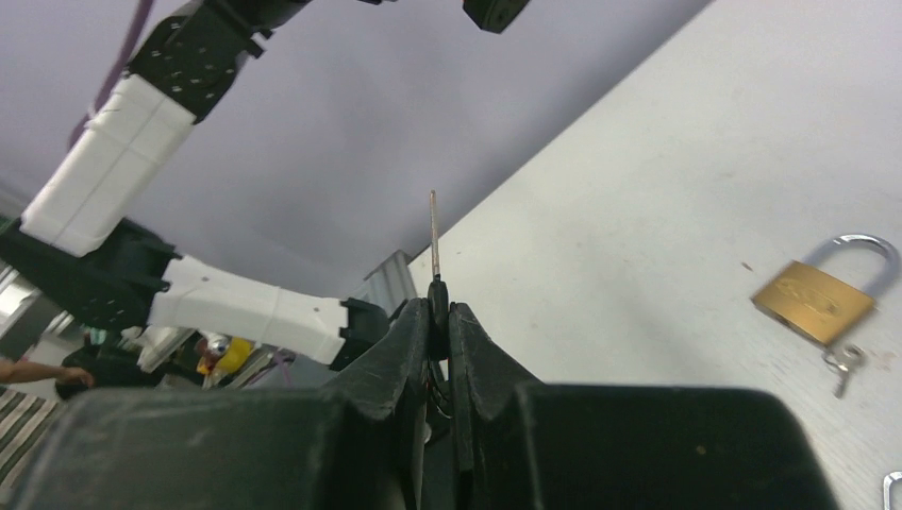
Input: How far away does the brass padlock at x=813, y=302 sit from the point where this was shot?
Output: 37.1 centimetres.
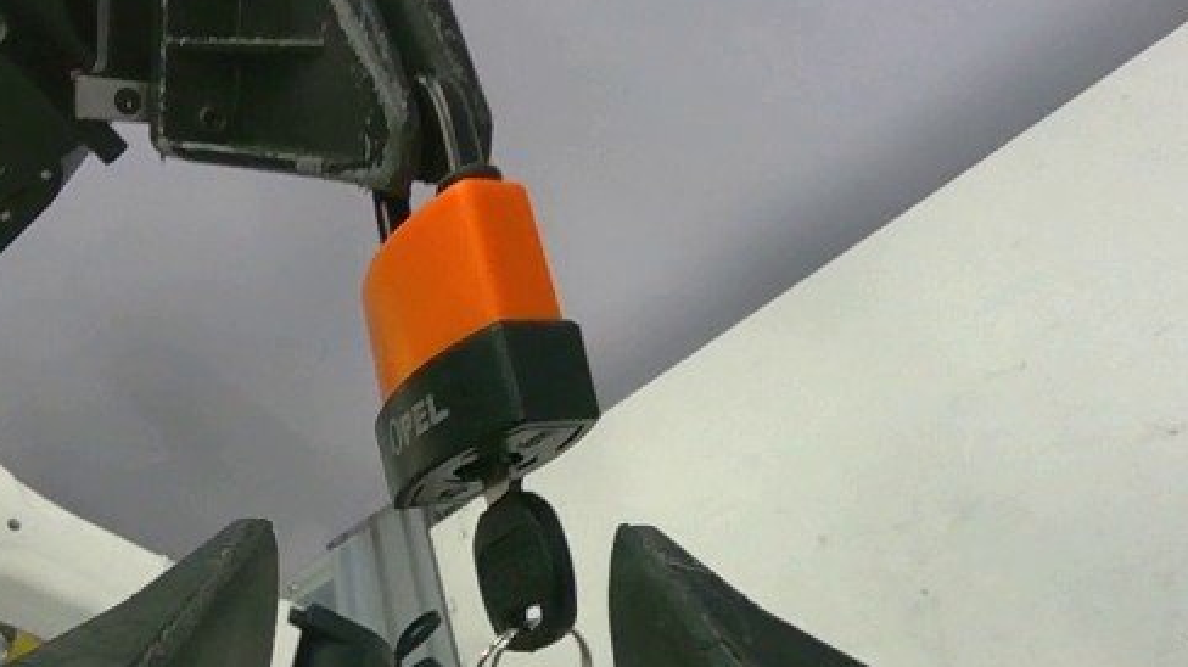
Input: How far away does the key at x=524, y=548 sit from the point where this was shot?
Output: 15.9 centimetres.
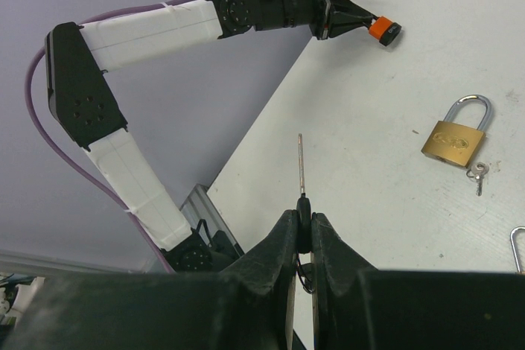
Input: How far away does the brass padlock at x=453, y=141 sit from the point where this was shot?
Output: 41.9 centimetres.
